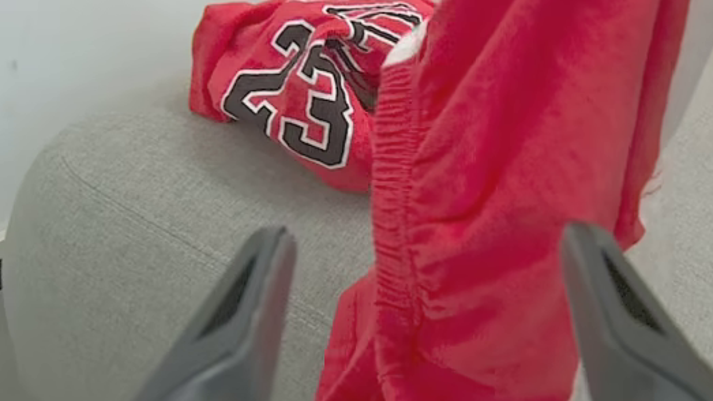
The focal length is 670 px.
> Is point <323, 3> less than 760 mm out from the lens? (yes/no)
yes
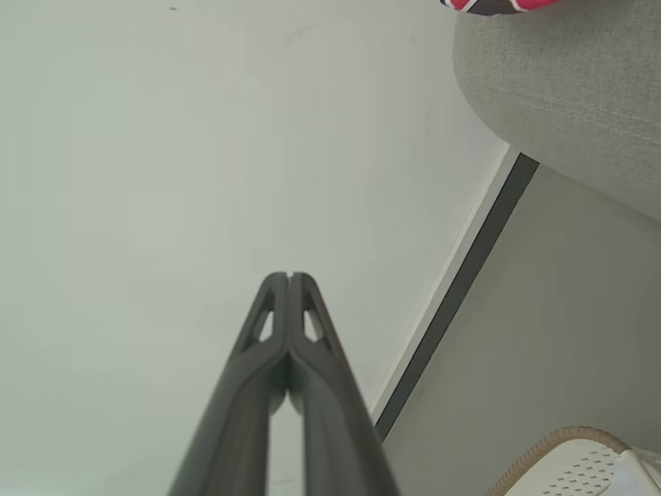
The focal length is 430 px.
> Is point <239, 85> less than 300 mm out from the lens? (yes/no)
no
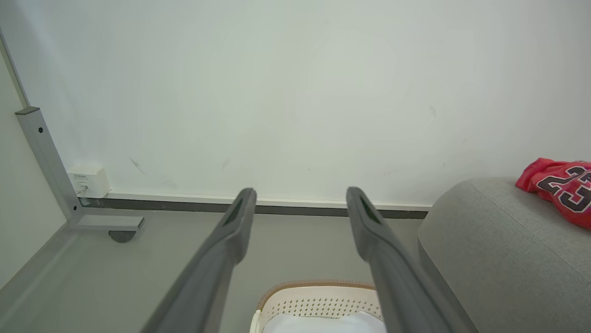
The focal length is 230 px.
> Is point <298, 270> less than 1000 mm out from the lens? (yes/no)
yes
